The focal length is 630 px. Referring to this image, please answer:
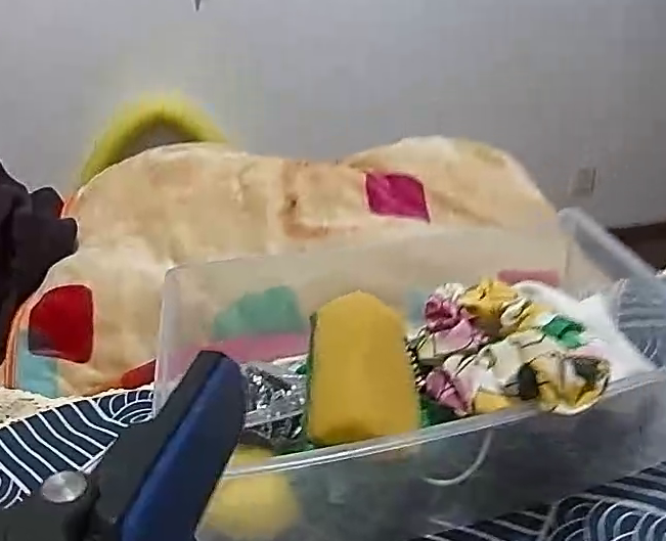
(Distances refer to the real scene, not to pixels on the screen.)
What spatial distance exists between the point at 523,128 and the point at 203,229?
128.8 centimetres

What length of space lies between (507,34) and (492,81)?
14.2cm

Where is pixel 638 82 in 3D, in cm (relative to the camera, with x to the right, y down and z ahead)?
(97.0, -59.8, 178.0)

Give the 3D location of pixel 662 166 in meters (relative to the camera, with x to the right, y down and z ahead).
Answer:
(1.139, -0.350, 1.953)

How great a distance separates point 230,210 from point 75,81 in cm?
90.8

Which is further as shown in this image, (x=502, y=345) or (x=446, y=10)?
(x=446, y=10)

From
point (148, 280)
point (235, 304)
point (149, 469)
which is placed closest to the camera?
point (149, 469)

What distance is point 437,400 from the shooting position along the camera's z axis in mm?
263

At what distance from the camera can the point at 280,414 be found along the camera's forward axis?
262 mm

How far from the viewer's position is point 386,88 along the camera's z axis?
1618 millimetres

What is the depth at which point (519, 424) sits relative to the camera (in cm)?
23.7

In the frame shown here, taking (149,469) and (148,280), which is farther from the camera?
(148,280)

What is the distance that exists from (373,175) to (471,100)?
37.62 inches

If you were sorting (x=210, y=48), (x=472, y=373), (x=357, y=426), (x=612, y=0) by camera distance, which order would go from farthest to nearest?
(x=612, y=0), (x=210, y=48), (x=472, y=373), (x=357, y=426)

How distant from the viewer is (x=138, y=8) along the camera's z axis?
1.385m

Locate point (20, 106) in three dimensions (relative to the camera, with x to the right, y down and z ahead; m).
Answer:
(-0.808, -0.377, 1.420)

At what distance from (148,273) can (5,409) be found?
32.8cm

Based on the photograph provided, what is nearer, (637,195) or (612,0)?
(612,0)

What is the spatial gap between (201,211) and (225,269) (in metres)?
0.441

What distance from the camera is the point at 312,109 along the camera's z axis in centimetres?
160.1

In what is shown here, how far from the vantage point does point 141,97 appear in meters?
1.487

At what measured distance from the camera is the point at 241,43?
4.861 feet

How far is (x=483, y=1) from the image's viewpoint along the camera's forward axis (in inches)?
61.33
